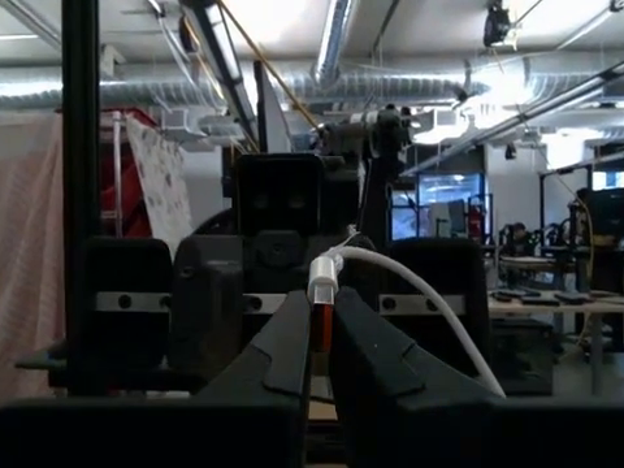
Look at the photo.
Operator: Camera distance of the point at column 198, row 78?
(1) 13.3 ft
(2) 62.3 ft
(3) 28.8 ft
(4) 134.9 ft
Robot: 1
Operator: Camera distance of the point at column 59, row 228?
(1) 6.3 ft
(2) 12.1 ft
Robot: 1
Operator: Camera distance of the point at column 369, row 83?
(1) 27.5 ft
(2) 14.7 ft
(3) 51.6 ft
(4) 96.6 ft
Robot: 2
Operator: Camera distance of the point at column 609, row 273?
(1) 27.0 ft
(2) 58.8 ft
(3) 12.4 ft
Robot: 3
Operator: Camera distance of the point at column 55, row 39?
(1) 18.2 ft
(2) 11.0 ft
(3) 6.6 ft
(4) 30.3 ft
Robot: 2
Operator: Camera distance of the point at column 510, row 336?
(1) 6.7 ft
(2) 4.4 ft
(3) 10.4 ft
Robot: 3
